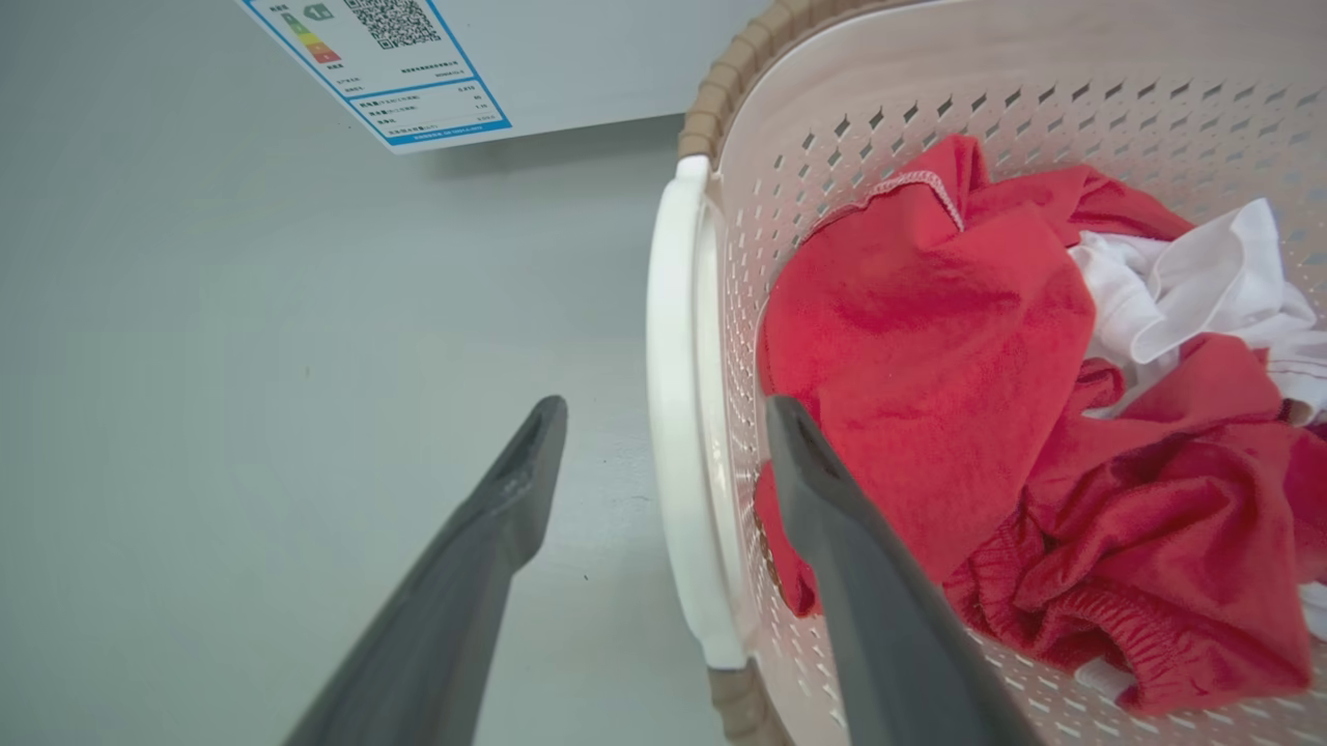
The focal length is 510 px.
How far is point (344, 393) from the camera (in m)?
0.31
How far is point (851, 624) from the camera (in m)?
0.07
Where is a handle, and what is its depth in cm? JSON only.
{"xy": [453, 612], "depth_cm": 6.7}
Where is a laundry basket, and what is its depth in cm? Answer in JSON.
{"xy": [1163, 91], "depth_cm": 16.6}
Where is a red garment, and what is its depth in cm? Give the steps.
Position in the image: (928, 327)
Opposite edges: (805, 240), (1063, 401)
Apparent size = sqrt((1063 - 805)^2 + (401 - 240)^2) = 304 px
Physical size ≈ 10.9 cm
Depth = focal length * physical size / apparent size = 510 * 10.9 / 304 = 18.3 cm
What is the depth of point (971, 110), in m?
0.18
